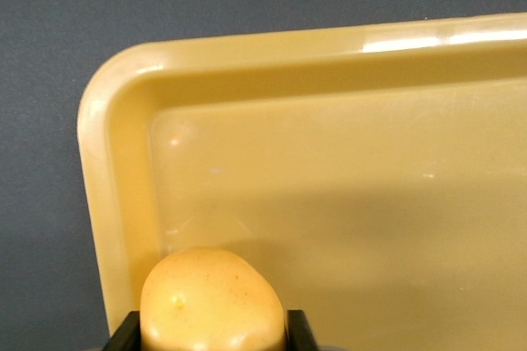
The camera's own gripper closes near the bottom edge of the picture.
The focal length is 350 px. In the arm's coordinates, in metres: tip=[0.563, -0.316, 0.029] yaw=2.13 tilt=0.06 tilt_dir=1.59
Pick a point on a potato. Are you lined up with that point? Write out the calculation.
Potato: at (210, 305)
Spot straight below the gripper: (217, 341)
Error right in the image ≈ -0.002 m
Error up in the image ≈ 0.027 m
Image right, in the arm's axes = (cos(yaw), sin(yaw)) = (cos(2.13), sin(2.13)) = (-0.531, 0.848)
Image up, in the arm's axes = (-sin(yaw), cos(yaw)) = (-0.848, -0.531)
Move = error right · image right + error up · image up = -0.002 · (-0.531, 0.848) + 0.027 · (-0.848, -0.531) = (-0.022, -0.016) m
Goal = tip + move = (0.563, -0.316) + (-0.022, -0.016) = (0.541, -0.332) m
Distance to move = √((-0.022)² + (-0.016)²) = 0.027 m
Lined up (within 0.02 m)? 0.027 ≥ 0.02, so no
